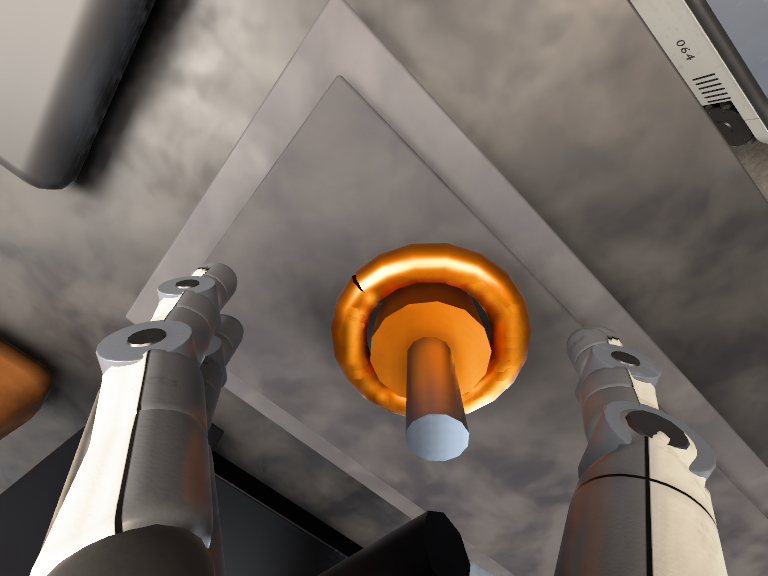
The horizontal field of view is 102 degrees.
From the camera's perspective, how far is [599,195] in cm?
15.5

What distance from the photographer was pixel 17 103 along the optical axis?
13.8cm

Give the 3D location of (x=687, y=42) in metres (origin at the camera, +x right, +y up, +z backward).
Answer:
(0.587, 0.475, -0.606)

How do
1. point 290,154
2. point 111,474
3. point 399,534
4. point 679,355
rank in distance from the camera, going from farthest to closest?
point 679,355 → point 290,154 → point 399,534 → point 111,474

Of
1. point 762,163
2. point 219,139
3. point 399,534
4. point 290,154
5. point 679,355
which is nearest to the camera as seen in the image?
point 399,534

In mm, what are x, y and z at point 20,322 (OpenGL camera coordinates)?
(-250, -24, -215)

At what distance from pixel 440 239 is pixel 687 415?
178mm

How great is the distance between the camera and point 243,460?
25.0cm

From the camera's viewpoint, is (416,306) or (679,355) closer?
(416,306)

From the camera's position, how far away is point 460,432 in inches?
3.39

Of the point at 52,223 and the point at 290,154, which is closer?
the point at 290,154

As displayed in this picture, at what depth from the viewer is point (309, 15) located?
13.7 centimetres

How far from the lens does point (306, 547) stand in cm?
26.2

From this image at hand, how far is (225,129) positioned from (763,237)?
10.83 inches

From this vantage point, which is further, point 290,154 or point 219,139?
point 219,139

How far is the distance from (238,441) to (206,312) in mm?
196

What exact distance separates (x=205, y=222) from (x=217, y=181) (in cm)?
2.2

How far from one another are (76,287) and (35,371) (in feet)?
0.235

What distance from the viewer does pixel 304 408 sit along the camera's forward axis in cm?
19.2

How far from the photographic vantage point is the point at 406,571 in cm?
6.0

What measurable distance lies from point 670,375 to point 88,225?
339 millimetres

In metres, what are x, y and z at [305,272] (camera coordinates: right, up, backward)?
(-0.040, 0.008, -0.158)

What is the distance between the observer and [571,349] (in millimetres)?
119
